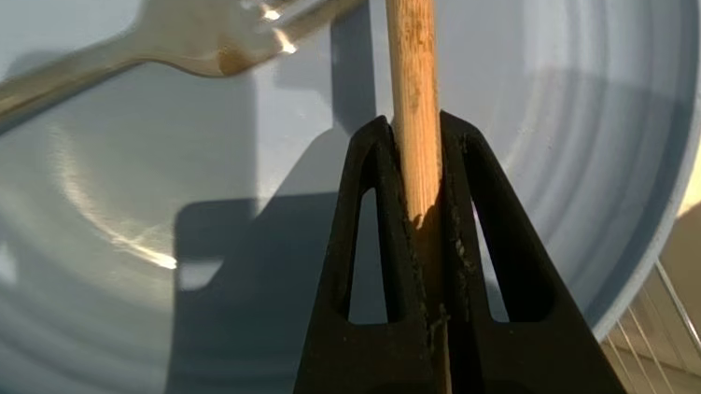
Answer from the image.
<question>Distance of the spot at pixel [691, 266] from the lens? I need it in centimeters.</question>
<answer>~59.7 centimeters</answer>
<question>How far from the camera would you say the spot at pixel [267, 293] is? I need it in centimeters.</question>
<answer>~13.6 centimeters</answer>
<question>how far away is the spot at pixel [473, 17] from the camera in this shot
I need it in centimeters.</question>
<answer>~14.4 centimeters</answer>
